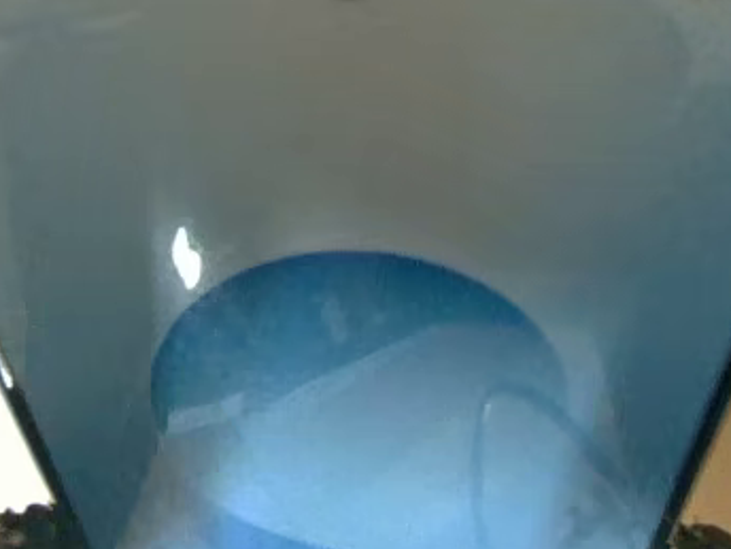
distance camera the spot at pixel x=608, y=13 -> Maybe 5.5 cm.
Where along the depth axis is the spot at pixel x=18, y=184, counting from the camera? -> Somewhere near 6.5 cm.
whether the spot at pixel x=447, y=160 is farther from the viewer than the spot at pixel x=179, y=492
Write 1 for yes and 0 for no. -> 0
How far away does the spot at pixel x=676, y=390 sit from the point where this was shot? -> Roughly 7.3 cm from the viewpoint.
How far from the camera would you say the spot at pixel x=428, y=477 is? -> Around 8.1 cm.
Calculate the distance from the spot at pixel x=659, y=528 to the spot at pixel x=447, y=160. -> Straight line: 5.7 cm.
